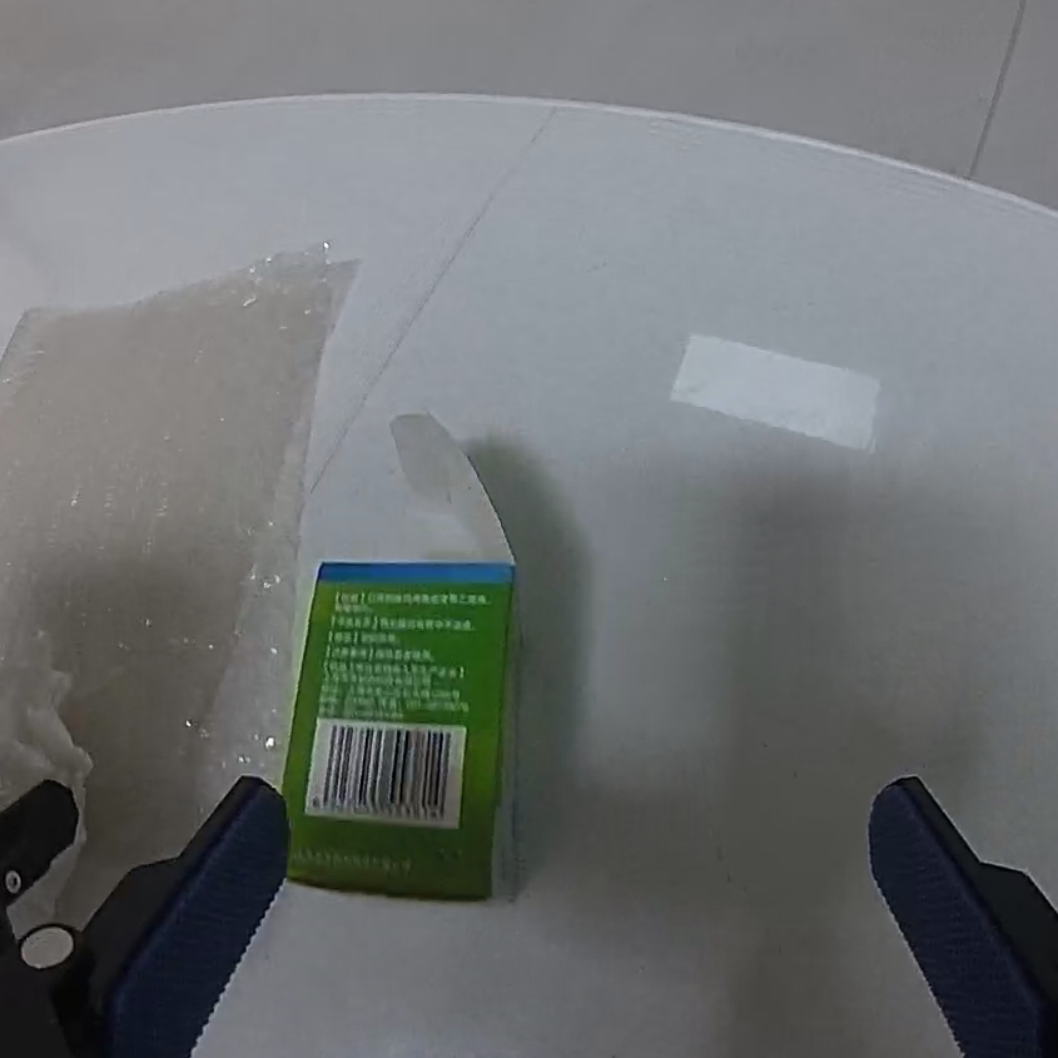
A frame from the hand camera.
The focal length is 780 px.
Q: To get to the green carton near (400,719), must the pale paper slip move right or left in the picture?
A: Left
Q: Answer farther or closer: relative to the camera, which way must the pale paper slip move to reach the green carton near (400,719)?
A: Closer
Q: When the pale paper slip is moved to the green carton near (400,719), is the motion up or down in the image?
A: Down
